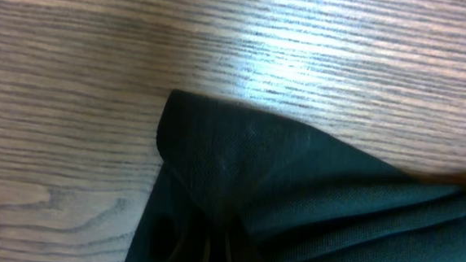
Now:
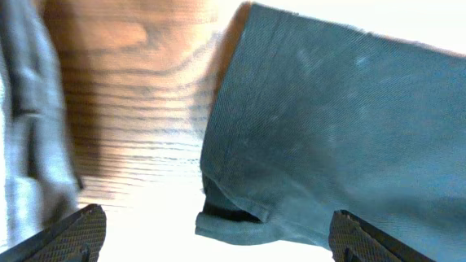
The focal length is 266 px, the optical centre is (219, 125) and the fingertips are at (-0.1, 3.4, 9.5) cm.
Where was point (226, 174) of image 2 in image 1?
out of view
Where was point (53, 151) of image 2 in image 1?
out of view
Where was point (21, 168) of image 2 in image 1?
out of view
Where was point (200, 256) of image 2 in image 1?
out of view
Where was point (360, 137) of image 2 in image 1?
out of view
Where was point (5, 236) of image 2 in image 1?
out of view
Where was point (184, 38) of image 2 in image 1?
[89, 202]
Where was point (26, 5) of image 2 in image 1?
out of view
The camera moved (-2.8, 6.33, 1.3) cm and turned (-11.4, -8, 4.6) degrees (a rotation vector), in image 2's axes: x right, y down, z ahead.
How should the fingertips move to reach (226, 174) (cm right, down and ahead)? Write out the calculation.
Match in image 1: out of view, so can't triangulate
Depth by eye ~ 17.6 cm
Right of the camera = (x - centre x) * depth / focal length = (226 - 219) * 17.6 / 266 = 0.5 cm
Down from the camera = (y - centre y) * depth / focal length = (174 - 125) * 17.6 / 266 = 3.2 cm
Offset = (right, down, depth) - fingertips = (0.5, 3.2, 17.6) - (-0.1, 3.4, 9.5) = (0.6, -0.2, 8.1) cm
Between the fingers? no
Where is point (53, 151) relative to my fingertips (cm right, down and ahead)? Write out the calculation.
Match in image 1: out of view, so can't triangulate
Depth by eye ~ 12.1 cm
Right of the camera = (x - centre x) * depth / focal length = (53 - 219) * 12.1 / 266 = -7.6 cm
Down from the camera = (y - centre y) * depth / focal length = (151 - 125) * 12.1 / 266 = 1.2 cm
Offset = (right, down, depth) - fingertips = (-7.6, 1.2, 12.1) - (-0.1, 3.4, 9.5) = (-7.5, -2.2, 2.6) cm
Between the fingers? no
